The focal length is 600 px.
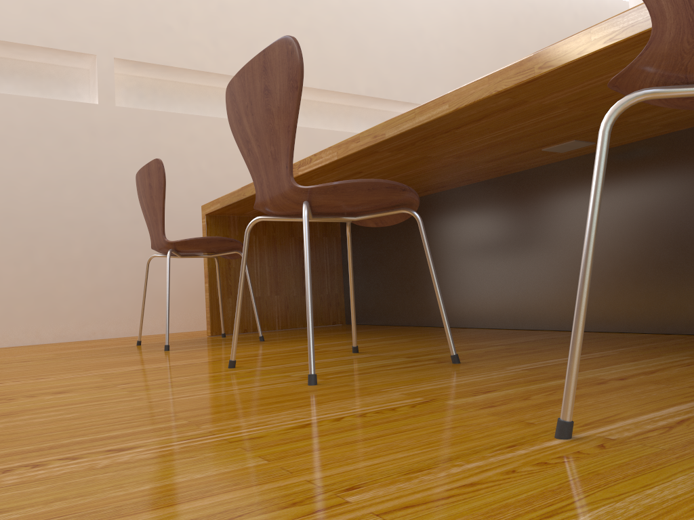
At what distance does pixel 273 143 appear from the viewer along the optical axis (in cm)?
129

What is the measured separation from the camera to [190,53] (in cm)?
339

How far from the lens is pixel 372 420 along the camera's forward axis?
79cm

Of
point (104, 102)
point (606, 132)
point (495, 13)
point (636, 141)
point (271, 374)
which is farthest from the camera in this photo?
point (495, 13)

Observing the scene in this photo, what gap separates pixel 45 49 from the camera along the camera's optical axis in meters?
3.02

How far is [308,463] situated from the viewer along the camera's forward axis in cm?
61

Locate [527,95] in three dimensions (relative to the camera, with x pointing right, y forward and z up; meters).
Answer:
(0.38, 1.26, 0.34)

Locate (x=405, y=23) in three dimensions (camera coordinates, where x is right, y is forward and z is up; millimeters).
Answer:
(414, 4245, 1673)

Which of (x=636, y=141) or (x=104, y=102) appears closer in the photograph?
(x=636, y=141)

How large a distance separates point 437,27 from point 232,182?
2057 millimetres

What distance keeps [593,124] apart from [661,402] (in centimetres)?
92

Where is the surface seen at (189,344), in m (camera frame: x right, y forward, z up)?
(-0.61, 2.34, -0.33)

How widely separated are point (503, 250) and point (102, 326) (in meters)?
2.03

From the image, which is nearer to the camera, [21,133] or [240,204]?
[240,204]

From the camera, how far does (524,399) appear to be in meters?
0.87

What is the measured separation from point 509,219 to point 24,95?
2.55 meters

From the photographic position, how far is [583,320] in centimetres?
64

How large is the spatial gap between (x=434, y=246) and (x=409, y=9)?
247cm

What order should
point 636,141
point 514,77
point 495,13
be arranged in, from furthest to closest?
point 495,13, point 636,141, point 514,77

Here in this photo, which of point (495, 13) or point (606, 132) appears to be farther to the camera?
point (495, 13)

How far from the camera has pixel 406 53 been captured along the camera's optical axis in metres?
4.23

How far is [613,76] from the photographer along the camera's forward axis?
3.83 feet

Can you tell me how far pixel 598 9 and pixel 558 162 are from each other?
170 inches
